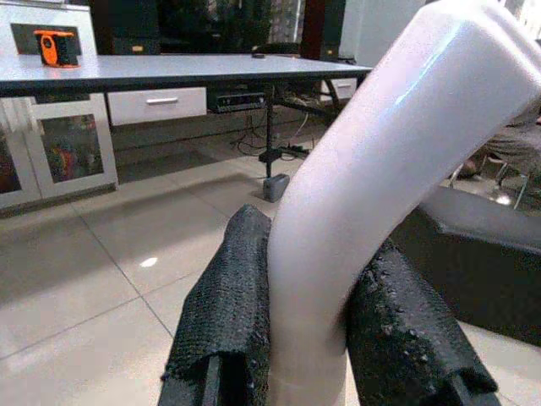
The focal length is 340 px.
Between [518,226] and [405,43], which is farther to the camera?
[518,226]

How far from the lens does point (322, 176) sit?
0.067 meters

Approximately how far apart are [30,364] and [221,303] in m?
1.028

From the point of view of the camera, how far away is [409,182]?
0.061 m

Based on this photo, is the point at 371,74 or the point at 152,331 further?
the point at 152,331

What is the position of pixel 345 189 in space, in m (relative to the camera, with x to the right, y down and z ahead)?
(0.014, -0.002, 0.063)

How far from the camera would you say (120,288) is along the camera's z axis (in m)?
1.053

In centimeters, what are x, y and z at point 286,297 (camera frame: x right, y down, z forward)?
(0.3, 2.0, 7.0)

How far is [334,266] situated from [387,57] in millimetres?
42

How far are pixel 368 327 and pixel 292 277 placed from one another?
0.056 feet

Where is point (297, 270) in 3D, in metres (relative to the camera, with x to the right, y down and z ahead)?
(0.005, 0.014, 0.069)

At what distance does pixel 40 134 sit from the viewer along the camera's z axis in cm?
136.2

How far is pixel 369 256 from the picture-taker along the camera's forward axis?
6.7cm

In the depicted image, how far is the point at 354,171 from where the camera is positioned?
63 millimetres

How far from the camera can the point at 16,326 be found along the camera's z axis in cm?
91.4

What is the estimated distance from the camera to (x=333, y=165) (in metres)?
0.066

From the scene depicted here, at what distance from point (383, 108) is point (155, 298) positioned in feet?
3.522

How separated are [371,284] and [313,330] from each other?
1.7cm

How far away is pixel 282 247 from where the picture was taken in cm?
7.0

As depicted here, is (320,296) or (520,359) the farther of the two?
(520,359)

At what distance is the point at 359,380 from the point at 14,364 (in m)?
1.050
